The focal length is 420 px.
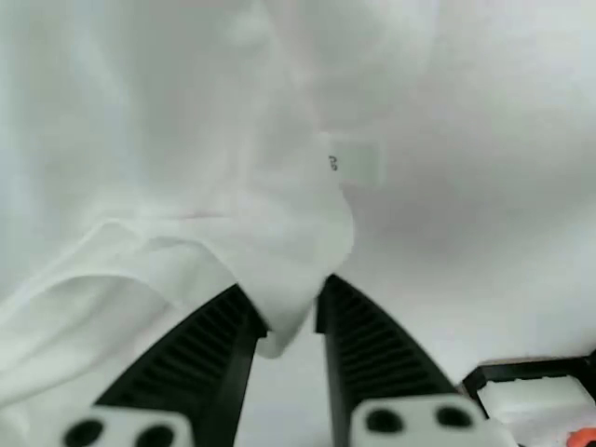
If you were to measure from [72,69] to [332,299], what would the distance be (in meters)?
0.10

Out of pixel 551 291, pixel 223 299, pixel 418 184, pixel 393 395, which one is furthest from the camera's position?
pixel 551 291

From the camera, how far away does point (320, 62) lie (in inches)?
5.11

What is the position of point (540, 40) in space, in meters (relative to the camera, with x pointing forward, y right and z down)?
(0.131, 0.076, -0.058)

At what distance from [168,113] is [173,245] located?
0.156 feet

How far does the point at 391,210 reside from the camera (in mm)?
161

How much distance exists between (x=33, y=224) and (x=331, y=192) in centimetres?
10.7

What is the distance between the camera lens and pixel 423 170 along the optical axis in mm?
152

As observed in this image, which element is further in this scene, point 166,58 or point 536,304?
point 536,304

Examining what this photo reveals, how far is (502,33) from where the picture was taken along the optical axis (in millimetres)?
129

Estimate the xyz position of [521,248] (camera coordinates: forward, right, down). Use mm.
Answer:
(177, 93, 10)

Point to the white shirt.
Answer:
(233, 233)

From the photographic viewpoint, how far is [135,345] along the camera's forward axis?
17.9 centimetres

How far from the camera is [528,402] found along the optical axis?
8.35 inches

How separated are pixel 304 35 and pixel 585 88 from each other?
9.6 centimetres

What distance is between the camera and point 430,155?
14.9 cm

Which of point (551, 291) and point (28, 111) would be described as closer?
point (28, 111)

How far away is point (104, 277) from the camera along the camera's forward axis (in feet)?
0.52
